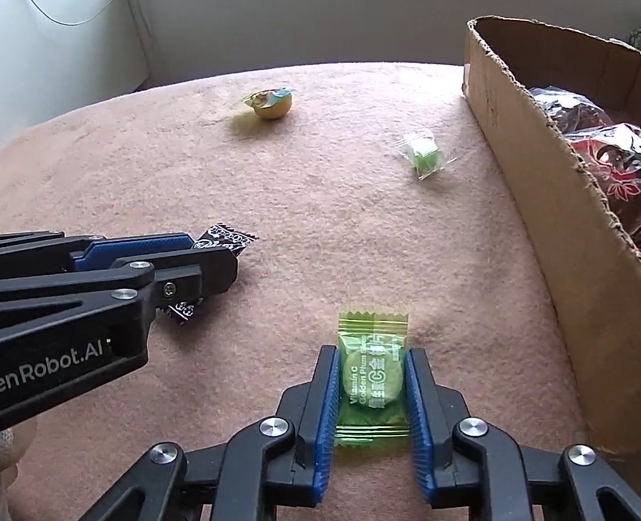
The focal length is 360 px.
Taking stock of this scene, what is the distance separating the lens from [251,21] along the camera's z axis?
0.622 m

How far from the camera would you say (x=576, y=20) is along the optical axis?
0.479 metres

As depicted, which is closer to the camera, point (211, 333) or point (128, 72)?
point (211, 333)

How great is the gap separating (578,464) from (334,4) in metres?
0.754

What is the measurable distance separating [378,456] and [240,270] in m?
0.099

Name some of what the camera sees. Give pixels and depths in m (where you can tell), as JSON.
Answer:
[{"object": "small yellow jelly cup", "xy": [271, 103], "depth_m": 0.224}, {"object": "green plum candy packet", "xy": [372, 380], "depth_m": 0.114}, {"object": "clear-wrapped green candy", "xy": [424, 154]}, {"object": "cardboard box", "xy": [536, 172], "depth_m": 0.124}]

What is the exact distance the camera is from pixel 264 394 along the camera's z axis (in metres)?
0.124

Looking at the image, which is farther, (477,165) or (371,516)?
(477,165)

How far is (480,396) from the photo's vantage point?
0.364 feet

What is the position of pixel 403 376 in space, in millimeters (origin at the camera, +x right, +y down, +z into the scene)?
(27, 39, 114)

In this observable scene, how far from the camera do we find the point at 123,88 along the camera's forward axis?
665 millimetres

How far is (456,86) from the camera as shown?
0.806 feet

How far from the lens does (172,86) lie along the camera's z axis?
31.9 centimetres

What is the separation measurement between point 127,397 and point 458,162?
20.4 cm

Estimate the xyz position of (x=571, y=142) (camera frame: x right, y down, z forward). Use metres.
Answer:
(0.093, -0.046, 0.108)

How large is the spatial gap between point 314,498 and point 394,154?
18.1cm

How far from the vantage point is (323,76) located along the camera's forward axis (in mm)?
277

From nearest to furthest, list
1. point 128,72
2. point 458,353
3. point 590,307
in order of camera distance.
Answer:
point 590,307
point 458,353
point 128,72
